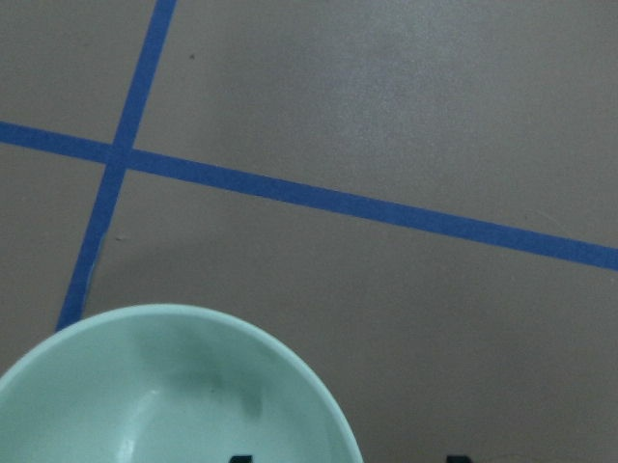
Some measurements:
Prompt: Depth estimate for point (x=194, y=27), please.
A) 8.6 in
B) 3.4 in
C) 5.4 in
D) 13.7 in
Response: A

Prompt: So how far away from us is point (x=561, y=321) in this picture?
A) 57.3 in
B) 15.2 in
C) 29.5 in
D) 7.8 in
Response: D

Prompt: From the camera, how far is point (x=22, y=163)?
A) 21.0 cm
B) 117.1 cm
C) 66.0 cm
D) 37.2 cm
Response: A

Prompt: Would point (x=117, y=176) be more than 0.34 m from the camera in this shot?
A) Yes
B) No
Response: B

